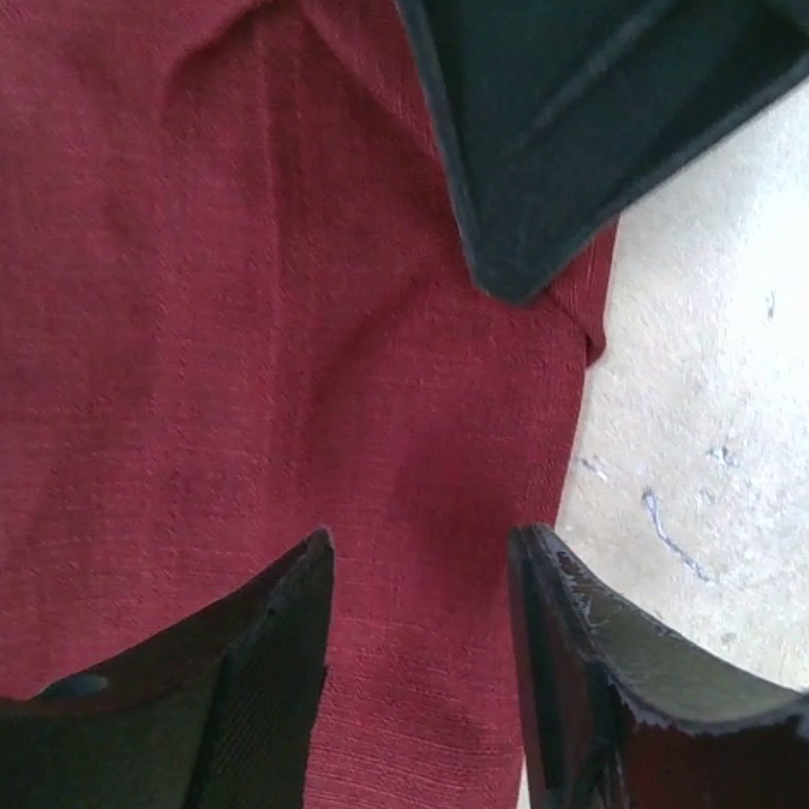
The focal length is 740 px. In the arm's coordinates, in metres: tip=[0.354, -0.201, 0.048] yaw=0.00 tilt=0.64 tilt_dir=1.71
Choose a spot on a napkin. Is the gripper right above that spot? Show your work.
Napkin: pixel (161, 343)
Where the gripper would land: (447, 505)
Offset right in the image ≈ -0.069 m
Offset up in the image ≈ 0.036 m
Image right, in the arm's axes = (cos(yaw), sin(yaw)) = (cos(0.00), sin(0.00)) = (1.000, 0.000)
Image up, in the arm's axes = (-sin(yaw), cos(yaw)) = (0.000, 1.000)
Move = offset right × image right + offset up × image up = -0.069 × (1.000, 0.000) + 0.036 × (0.000, 1.000) = (-0.069, 0.036) m
New position = tip + move = (0.354, -0.201) + (-0.069, 0.036) = (0.285, -0.165) m
Length of the move = √((-0.069)² + 0.036²) = 0.078 m
Lined up (within 0.02 m)? 0.078 ≥ 0.02, so no
